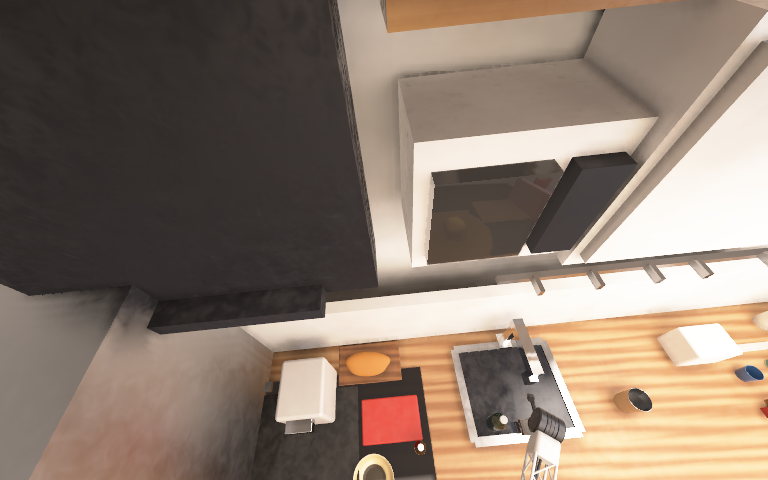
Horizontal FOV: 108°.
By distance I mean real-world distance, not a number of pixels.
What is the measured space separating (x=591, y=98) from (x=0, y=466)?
58.33 inches

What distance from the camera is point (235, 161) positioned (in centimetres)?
52.5

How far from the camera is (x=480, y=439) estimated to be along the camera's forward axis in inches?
53.87

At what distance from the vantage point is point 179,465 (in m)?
0.93

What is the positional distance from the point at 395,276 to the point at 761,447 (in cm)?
187.9

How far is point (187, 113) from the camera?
0.45m

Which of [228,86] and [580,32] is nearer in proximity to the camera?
[228,86]

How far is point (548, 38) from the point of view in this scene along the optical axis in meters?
0.74

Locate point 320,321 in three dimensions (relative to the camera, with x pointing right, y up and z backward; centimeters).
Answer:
(-31.9, -40.9, -140.3)

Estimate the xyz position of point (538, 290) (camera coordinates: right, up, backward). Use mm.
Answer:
(652, -213, -1179)

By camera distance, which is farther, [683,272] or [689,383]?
[689,383]

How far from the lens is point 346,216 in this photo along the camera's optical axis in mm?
667

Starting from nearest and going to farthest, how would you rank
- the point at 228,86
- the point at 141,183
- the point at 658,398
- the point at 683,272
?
1. the point at 228,86
2. the point at 141,183
3. the point at 683,272
4. the point at 658,398

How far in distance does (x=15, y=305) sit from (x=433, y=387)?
1654mm

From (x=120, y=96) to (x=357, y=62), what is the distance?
0.53 metres

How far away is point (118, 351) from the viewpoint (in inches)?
30.20

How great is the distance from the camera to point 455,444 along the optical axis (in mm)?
1384

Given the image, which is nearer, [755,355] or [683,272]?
[683,272]

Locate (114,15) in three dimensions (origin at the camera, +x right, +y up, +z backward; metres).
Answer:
(-0.335, 0.279, -0.348)

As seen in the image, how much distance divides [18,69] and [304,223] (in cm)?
46.8

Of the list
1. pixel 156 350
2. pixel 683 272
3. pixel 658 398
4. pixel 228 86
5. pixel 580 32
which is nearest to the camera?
pixel 228 86

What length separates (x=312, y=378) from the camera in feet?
4.38

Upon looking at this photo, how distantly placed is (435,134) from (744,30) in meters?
0.48
